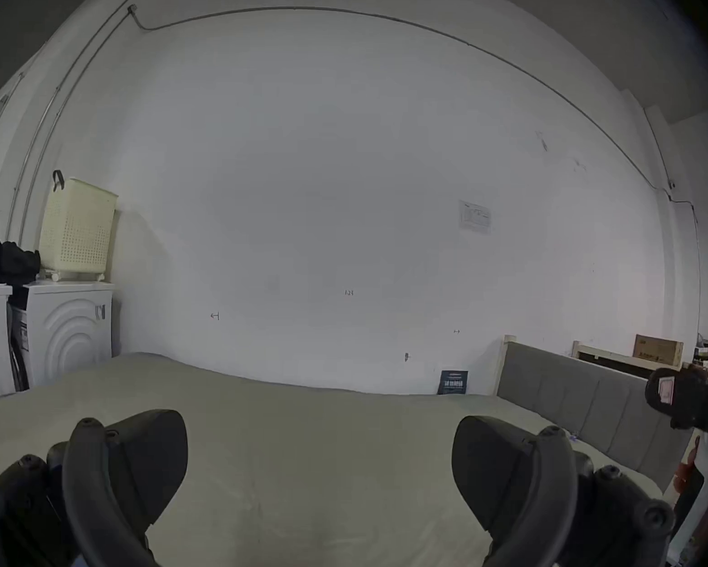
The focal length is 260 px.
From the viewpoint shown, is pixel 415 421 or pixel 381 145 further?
pixel 381 145

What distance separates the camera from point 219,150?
45.37 inches

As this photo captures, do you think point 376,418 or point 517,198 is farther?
point 517,198

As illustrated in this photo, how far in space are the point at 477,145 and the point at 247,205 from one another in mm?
1417

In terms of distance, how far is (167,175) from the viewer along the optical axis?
1103 millimetres

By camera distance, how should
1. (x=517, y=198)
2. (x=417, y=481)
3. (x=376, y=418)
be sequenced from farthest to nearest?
(x=517, y=198) > (x=376, y=418) > (x=417, y=481)

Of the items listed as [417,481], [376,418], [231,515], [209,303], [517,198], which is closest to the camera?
[231,515]

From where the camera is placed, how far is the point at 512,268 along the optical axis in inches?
54.51

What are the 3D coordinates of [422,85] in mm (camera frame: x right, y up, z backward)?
(485, 1298, -1346)

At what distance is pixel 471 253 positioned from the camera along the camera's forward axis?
1.340 m

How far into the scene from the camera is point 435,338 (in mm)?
1294

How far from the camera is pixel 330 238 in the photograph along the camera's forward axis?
1.227 meters

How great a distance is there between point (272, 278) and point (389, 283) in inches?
22.34

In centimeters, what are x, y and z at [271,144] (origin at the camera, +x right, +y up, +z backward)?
(-41.7, 74.9, -119.6)

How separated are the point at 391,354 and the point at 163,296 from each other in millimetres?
1222

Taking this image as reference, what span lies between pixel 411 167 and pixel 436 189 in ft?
0.573

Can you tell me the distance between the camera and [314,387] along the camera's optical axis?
3.669ft

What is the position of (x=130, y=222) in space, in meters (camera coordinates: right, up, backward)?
(-1.250, 0.376, -1.060)

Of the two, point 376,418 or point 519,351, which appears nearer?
point 376,418

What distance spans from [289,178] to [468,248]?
3.322ft

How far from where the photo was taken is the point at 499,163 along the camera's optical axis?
4.605ft

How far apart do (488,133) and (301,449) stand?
196.8cm

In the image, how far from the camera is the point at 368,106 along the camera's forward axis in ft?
4.207
